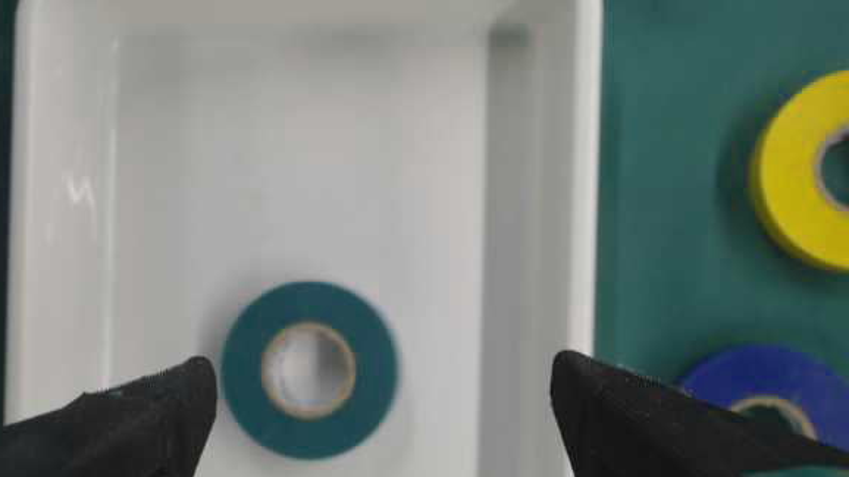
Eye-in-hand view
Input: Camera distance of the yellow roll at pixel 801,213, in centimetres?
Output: 34.8
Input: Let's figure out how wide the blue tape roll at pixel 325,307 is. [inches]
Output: 2.7
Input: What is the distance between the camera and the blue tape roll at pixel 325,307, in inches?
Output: 14.5
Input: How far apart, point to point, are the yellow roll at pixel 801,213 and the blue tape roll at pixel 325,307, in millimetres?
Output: 183
